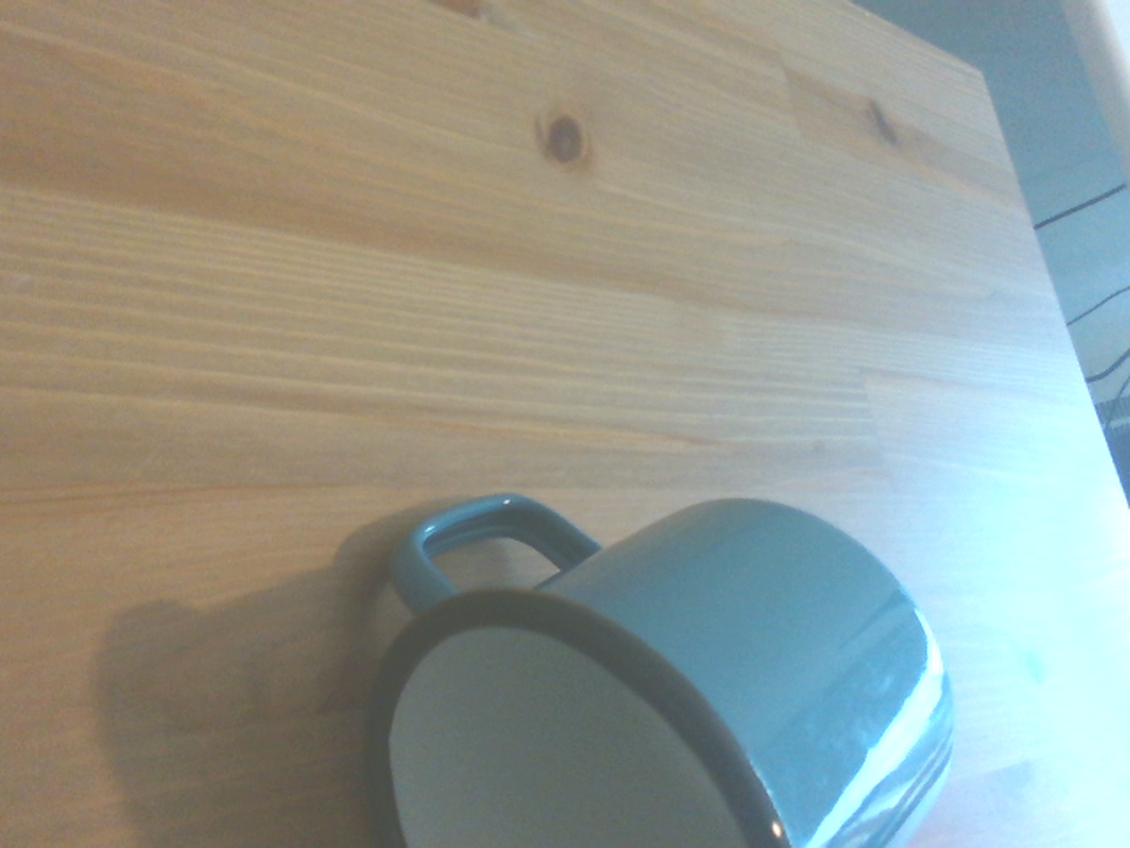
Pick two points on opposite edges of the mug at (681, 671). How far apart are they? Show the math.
Real size ≈ 10.5 cm
Opposite edges: (378, 671), (943, 671)
Apparent size = 943 - 378 = 565 px
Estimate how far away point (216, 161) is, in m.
0.235
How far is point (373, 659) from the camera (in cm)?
21.8
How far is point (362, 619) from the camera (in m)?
0.220
